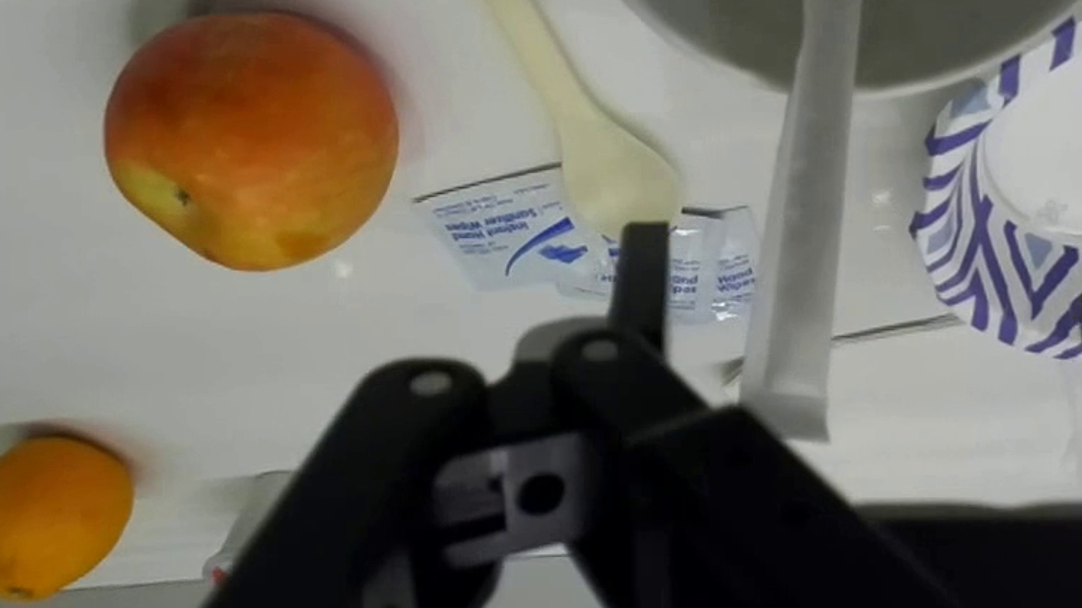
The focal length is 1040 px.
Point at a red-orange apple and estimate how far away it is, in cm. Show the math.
Location: (248, 105)
Edges: (137, 52), (369, 215)
Size in the image = sqrt((369 - 137)**2 + (215 - 52)**2) = 284 px
Actual size ~ 7.4 cm
Depth = focal length * actual size / size in the image = 1040 * 7.4 / 284 = 27.1 cm
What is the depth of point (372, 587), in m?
0.085
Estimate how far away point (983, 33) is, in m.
0.172
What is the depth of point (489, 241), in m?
0.363
